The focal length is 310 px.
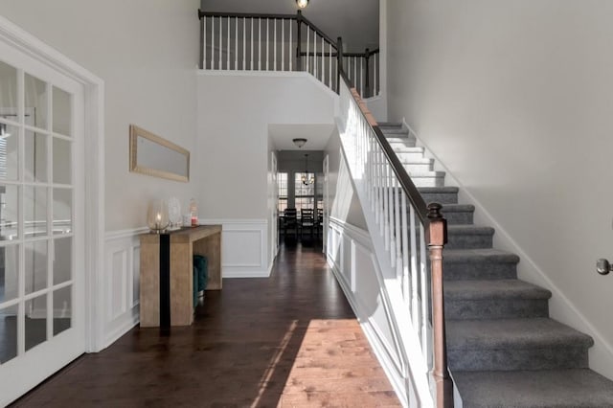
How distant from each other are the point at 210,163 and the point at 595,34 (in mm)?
4106

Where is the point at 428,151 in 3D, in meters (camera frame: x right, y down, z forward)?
(1.50, -0.64, 3.77)

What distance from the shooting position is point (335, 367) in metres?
2.08

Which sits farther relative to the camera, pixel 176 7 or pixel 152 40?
pixel 176 7

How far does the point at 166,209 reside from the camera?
3033 millimetres

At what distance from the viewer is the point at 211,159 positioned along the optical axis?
448 cm

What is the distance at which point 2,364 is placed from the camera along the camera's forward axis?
1662mm

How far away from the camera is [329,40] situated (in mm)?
4664

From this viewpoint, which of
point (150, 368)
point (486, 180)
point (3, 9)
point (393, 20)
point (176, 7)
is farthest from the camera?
point (393, 20)

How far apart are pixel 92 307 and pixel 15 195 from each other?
3.20 ft

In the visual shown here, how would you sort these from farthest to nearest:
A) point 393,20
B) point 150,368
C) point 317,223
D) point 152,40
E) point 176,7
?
point 317,223 → point 393,20 → point 176,7 → point 152,40 → point 150,368

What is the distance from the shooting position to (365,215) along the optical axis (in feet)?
8.24

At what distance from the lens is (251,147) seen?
4496mm

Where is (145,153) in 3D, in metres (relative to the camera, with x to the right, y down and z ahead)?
(-1.56, -0.49, 2.96)

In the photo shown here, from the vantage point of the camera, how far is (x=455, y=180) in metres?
3.15

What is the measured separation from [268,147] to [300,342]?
314cm

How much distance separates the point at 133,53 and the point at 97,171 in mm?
1236

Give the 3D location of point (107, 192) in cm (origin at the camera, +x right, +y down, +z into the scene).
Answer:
(-157, -9, 242)

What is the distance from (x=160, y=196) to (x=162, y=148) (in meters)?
0.52

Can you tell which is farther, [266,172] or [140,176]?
[266,172]

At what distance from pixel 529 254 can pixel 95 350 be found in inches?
128

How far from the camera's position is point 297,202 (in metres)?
10.5
